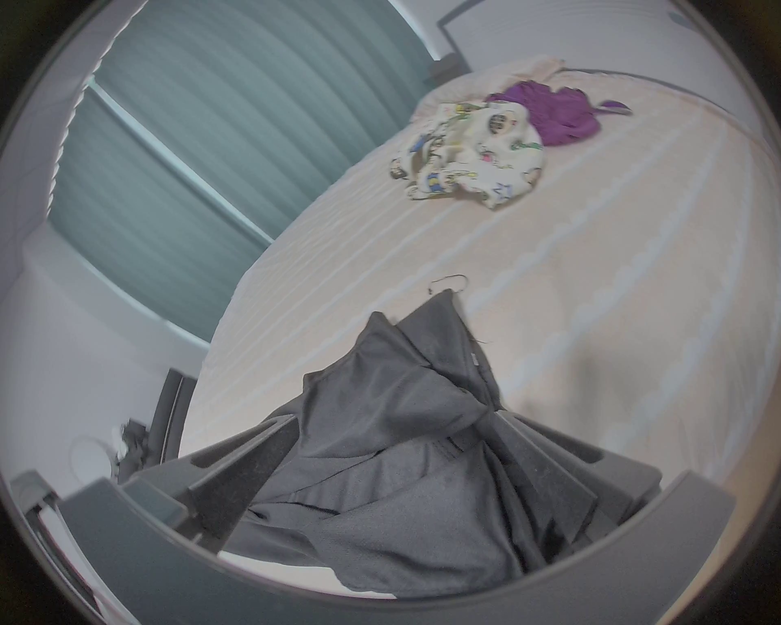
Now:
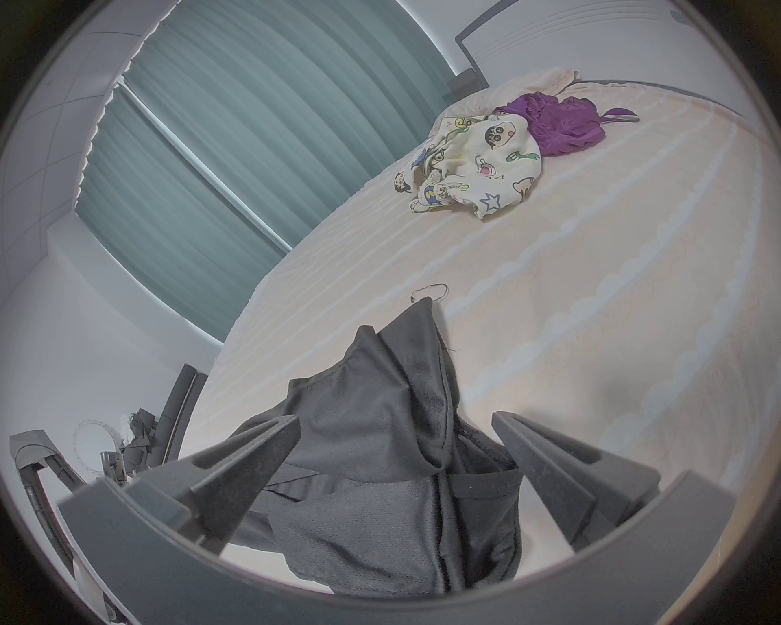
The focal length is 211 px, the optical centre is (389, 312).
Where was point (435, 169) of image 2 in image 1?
[434, 155]
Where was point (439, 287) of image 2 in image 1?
[458, 278]
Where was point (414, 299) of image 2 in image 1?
[432, 291]
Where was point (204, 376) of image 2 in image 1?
[192, 380]
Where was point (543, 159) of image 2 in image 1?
[544, 149]
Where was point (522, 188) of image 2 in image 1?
[530, 178]
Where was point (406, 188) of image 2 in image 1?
[403, 175]
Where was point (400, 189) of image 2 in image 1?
[396, 175]
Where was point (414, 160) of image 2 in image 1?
[410, 146]
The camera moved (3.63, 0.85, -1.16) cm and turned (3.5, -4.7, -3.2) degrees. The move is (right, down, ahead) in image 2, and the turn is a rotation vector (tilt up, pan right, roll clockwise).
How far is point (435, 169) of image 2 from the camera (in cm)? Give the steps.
In image 1: (434, 155)
Lens distortion: too large to triangulate
Depth ≈ 31.8 cm
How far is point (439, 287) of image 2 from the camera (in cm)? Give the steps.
In image 1: (458, 278)
Lens distortion: small
Corrected for the turn = (458, 278) rotated by (-3.5, 4.7, 3.2) degrees = (479, 295)
Shift in x = 479 − 439 = 40 px
Pixels from centre = 479 − 389 = 90 px
Depth = (focal length × move right − pixels from centre × move ahead) / shift = (211 × 3.63 − 90 × (-1.16)) / 40 = (765.93 − (-104.4)) / 40 = 870.33 / 40 = 21.8 cm
